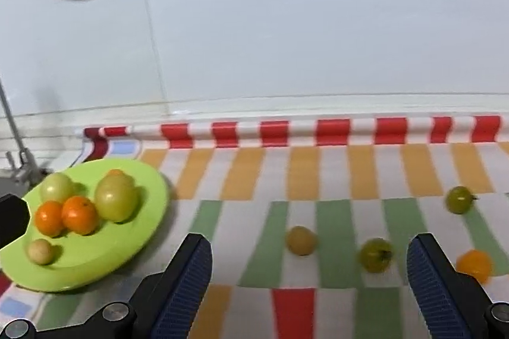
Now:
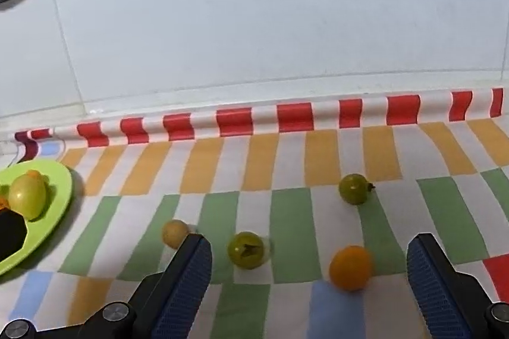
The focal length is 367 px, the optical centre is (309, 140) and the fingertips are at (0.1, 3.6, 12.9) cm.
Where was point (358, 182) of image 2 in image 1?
[465, 193]
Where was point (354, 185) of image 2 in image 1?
[462, 197]
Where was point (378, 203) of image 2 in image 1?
[478, 213]
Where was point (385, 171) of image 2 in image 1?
[478, 184]
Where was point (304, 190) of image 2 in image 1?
[411, 200]
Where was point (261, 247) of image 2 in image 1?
[391, 251]
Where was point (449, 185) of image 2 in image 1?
out of view
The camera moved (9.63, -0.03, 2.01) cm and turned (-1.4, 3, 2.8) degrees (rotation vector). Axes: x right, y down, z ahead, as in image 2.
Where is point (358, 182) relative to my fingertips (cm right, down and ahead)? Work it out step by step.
Match in image 1: (465, 193)
Lens distortion: too large to triangulate
Estimated depth ≈ 33.4 cm
Right of the camera ≈ 4.6 cm
Down from the camera ≈ 3.9 cm
Offset = (right, down, depth) − fingertips = (4.6, 3.9, 33.4) − (0.1, 3.6, 12.9) = (4.5, 0.3, 20.5) cm
If I closed now, would that point be between the fingertips? no
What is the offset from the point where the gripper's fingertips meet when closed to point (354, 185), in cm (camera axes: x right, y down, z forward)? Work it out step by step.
Match in image 1: (462, 197)
Lens distortion: too large to triangulate
Estimated depth ≈ 33.4 cm
Right of the camera = (x − centre x) × depth ÷ focal length = (354 − 309) × 33.4 ÷ 367 = 4.1 cm
Down from the camera = (y − centre y) × depth ÷ focal length = (185 − 140) × 33.4 ÷ 367 = 4.1 cm
Offset = (right, down, depth) − fingertips = (4.1, 4.1, 33.4) − (0.1, 3.6, 12.9) = (4.0, 0.5, 20.5) cm
If I closed now, would that point be between the fingertips? no
